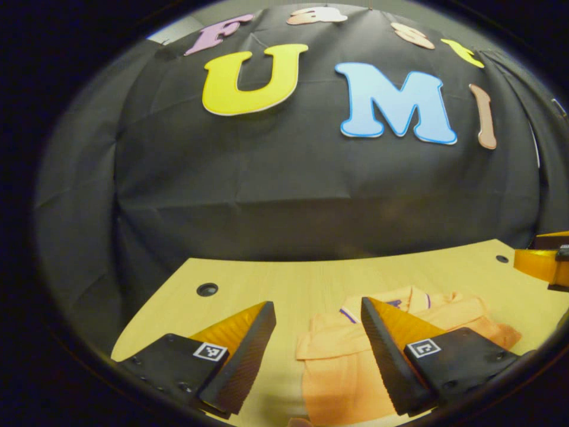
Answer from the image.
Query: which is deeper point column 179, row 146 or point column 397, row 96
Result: point column 179, row 146
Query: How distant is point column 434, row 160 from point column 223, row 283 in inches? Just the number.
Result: 27.1
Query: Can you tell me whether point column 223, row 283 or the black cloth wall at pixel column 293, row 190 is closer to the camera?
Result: point column 223, row 283
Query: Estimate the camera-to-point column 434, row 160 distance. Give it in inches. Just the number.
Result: 15.8
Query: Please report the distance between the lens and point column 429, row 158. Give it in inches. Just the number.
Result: 15.9
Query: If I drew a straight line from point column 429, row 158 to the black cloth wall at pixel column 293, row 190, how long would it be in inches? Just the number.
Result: 16.1
